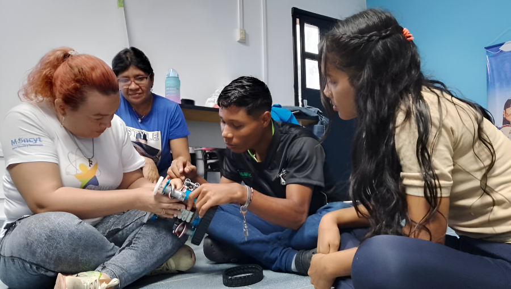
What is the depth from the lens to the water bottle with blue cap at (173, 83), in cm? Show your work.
Opposite edges: (172, 68), (173, 101)
Real span across the line of sight ≈ 22.6 cm
Span in pixels = √((173 - 172)² + (101 - 68)²) = 33 px
Focal length ≈ 360 px
Distance = focal length · real span / span in pixels = 360 · 22.6 / 33 = 246.5 cm
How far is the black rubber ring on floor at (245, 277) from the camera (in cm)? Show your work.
Opposite edges: (222, 278), (263, 273)
Real span across the line of sight ≈ 12.4 cm
Span in pixels = √((263 - 222)² + (278 - 273)²) = 41 px
Distance = focal length · real span / span in pixels = 360 · 12.4 / 41 = 108.9 cm
